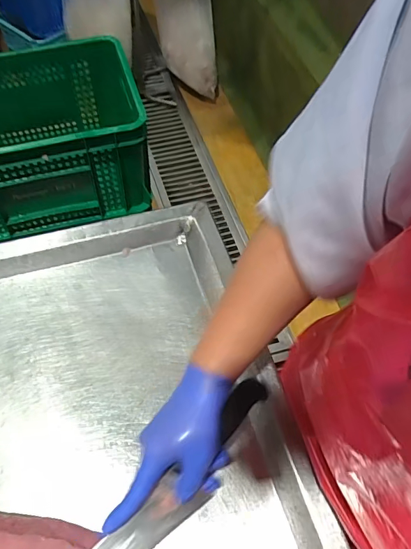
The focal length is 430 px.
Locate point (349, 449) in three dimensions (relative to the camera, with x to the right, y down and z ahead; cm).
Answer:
(10.6, 12.9, 30.8)

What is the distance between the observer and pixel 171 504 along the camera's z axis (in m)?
0.40

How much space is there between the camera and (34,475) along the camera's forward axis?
470 mm

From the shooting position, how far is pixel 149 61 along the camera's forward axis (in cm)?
237.9

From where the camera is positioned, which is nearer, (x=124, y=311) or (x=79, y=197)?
(x=124, y=311)

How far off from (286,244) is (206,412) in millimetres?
172

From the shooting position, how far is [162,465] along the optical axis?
388 mm

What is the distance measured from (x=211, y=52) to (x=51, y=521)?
218.9 centimetres

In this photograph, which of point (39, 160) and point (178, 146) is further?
point (178, 146)

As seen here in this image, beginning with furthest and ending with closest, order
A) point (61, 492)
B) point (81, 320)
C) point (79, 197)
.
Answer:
1. point (79, 197)
2. point (81, 320)
3. point (61, 492)

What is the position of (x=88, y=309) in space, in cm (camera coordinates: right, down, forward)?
(-16.5, 5.0, 58.5)

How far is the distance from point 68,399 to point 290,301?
30.8cm

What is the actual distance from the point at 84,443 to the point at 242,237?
1.42 m

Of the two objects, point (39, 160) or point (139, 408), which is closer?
point (139, 408)

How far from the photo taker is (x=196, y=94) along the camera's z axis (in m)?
2.21

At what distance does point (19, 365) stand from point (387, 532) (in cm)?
45.3

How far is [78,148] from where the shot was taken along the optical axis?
0.93 metres

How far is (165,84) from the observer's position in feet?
7.73

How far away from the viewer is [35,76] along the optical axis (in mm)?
1102

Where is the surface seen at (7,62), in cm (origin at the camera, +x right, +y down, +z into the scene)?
(-47.6, -50.2, 105.5)

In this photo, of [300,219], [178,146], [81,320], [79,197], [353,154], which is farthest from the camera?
[178,146]

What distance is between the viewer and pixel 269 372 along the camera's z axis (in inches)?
20.51

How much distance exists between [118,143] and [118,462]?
70.3 cm
